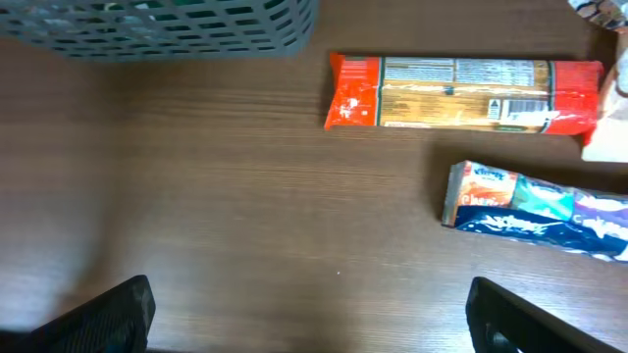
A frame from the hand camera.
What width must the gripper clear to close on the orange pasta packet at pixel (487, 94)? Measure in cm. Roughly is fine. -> The orange pasta packet at pixel (487, 94) has a width of 8 cm.
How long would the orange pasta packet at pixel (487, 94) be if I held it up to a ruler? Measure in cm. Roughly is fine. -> At full length, the orange pasta packet at pixel (487, 94) measures close to 28 cm.
